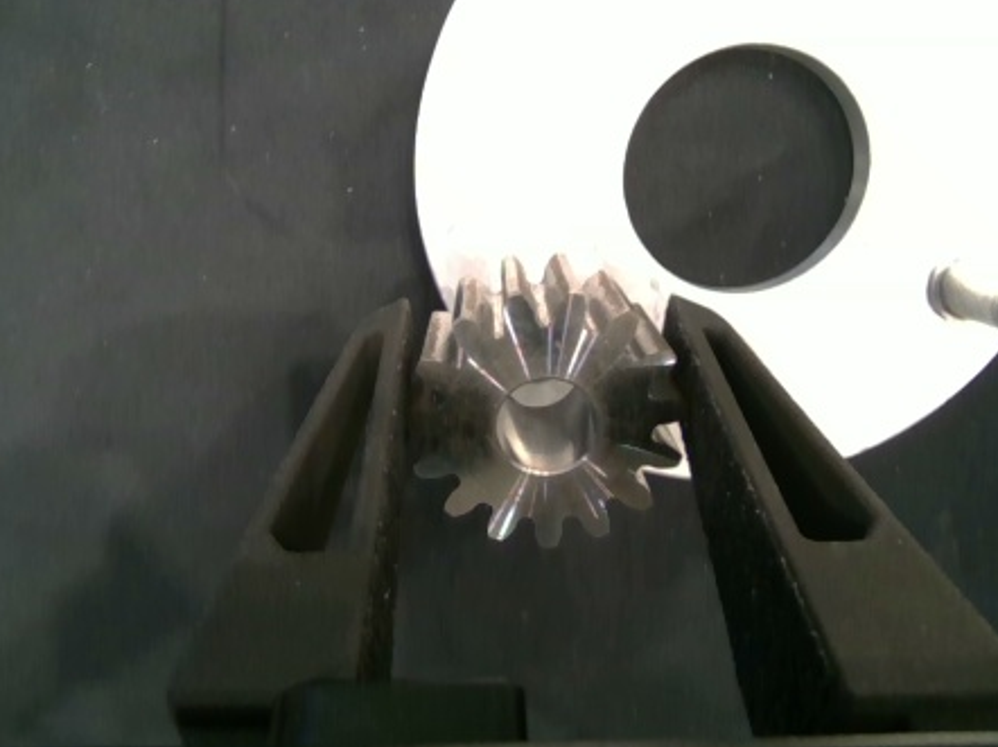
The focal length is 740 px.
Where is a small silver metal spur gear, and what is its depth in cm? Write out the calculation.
Location: (543, 371)
Edge pixels: (547, 267), (547, 545)
Span in pixels = 545 - 267 = 278 px
Real span ≈ 4.5 cm
Depth = focal length * real span / span in pixels = 740 * 4.5 / 278 = 12.0 cm
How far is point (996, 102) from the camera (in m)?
0.144
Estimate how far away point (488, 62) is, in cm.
14.7
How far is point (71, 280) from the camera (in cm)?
17.5
